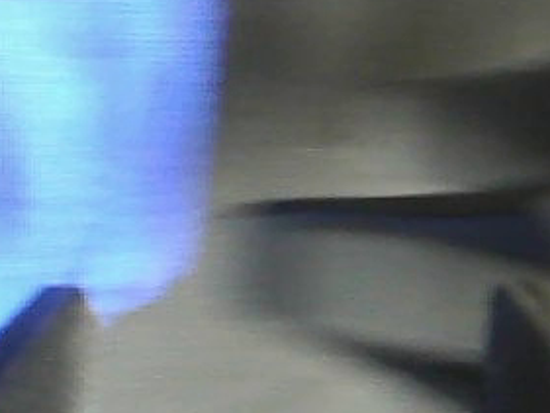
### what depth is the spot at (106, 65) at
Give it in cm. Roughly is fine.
22 cm, roughly.

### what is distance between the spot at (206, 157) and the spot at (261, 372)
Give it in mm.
Straight line: 69 mm.

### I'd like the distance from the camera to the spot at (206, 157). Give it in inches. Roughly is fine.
The camera is 10 in from the spot at (206, 157).

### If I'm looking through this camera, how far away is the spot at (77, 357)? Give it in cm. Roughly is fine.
About 12 cm.

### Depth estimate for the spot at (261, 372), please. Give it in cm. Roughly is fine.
28 cm, roughly.

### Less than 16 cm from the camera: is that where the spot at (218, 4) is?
no

